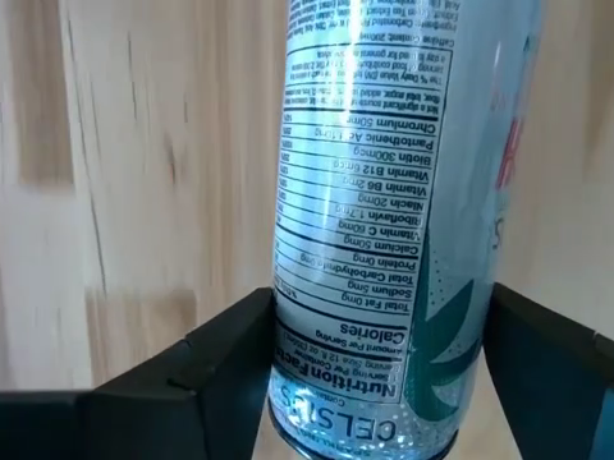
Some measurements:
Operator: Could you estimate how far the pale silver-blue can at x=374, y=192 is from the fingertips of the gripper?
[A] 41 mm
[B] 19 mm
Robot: A
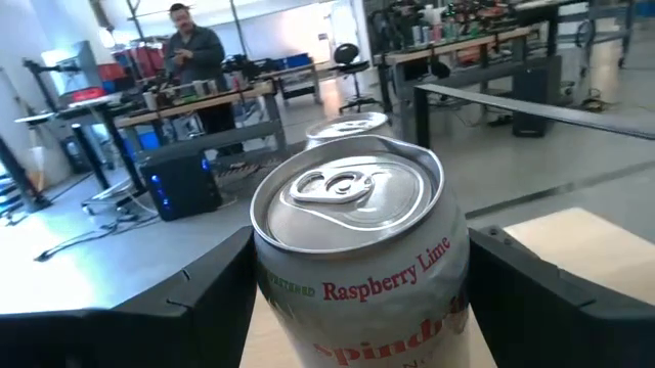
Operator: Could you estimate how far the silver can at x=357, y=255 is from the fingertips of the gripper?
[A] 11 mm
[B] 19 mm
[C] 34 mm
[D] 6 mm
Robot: C
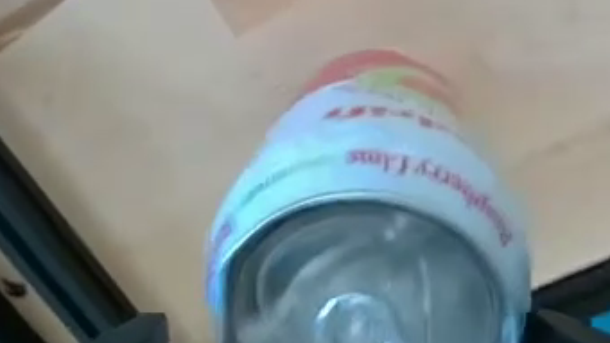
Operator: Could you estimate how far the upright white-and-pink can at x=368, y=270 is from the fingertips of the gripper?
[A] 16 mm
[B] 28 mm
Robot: A
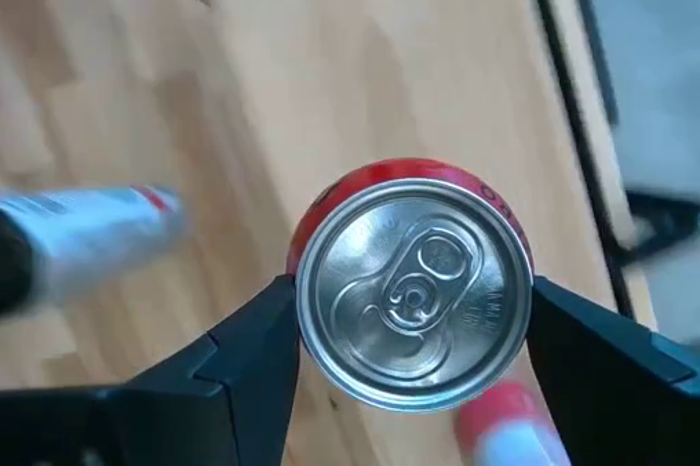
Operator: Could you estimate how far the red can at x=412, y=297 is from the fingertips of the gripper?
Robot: 7 mm
